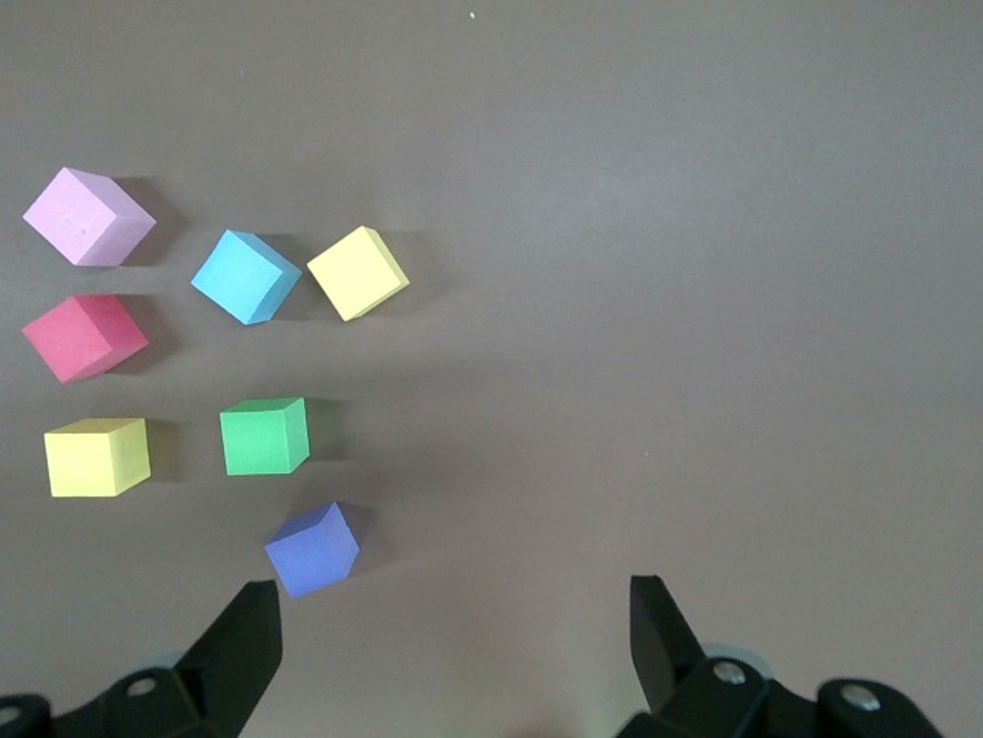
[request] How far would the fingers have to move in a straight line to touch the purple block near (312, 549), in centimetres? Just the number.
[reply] 44.7
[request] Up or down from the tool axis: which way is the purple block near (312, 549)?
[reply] down
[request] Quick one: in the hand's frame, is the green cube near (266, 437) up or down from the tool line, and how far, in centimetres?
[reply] 4.5 down
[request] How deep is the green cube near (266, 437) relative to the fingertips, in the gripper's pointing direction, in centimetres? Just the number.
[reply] 38.3
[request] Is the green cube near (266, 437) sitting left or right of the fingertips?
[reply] left
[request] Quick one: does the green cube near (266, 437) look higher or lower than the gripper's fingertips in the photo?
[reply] higher
